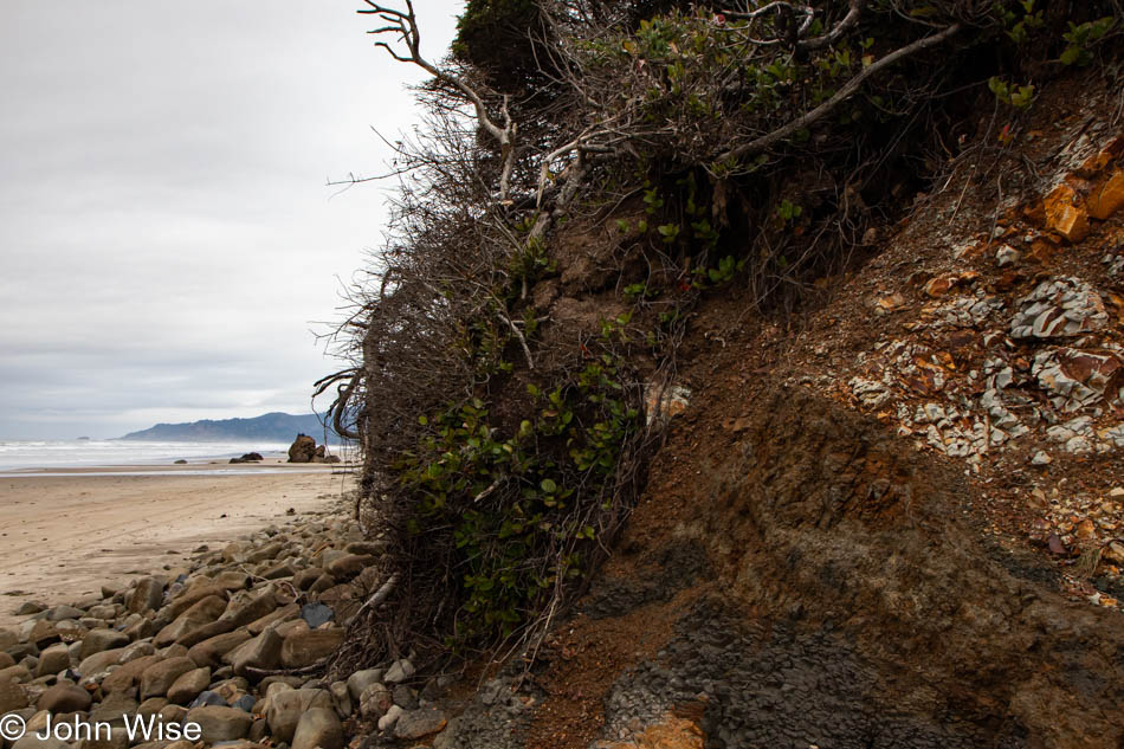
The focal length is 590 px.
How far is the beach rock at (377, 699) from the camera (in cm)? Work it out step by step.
Endpoints: (375, 682), (375, 720)
Real span ≈ 21.1 cm
Span in pixels = 720 − 682 = 38 px
Depth = focal length × real span / span in pixels = 590 × 21.1 / 38 = 327.6 cm
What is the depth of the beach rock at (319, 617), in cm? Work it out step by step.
Endpoints: (300, 614), (334, 614)
Real span ≈ 25.7 cm
Span in pixels = 334 − 300 = 34 px
Depth = focal length × real span / span in pixels = 590 × 25.7 / 34 = 446.0 cm
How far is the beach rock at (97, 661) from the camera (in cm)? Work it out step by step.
Endpoints: (77, 671), (123, 653)
Real span ≈ 36.9 cm
Span in pixels = √((123 − 77)² + (671 − 653)²) = 49 px
Depth = focal length × real span / span in pixels = 590 × 36.9 / 49 = 444.3 cm
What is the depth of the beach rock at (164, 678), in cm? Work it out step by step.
Endpoints: (140, 698), (188, 656)
Real span ≈ 42.2 cm
Span in pixels = √((188 − 140)² + (698 − 656)²) = 64 px
Depth = focal length × real span / span in pixels = 590 × 42.2 / 64 = 389.0 cm
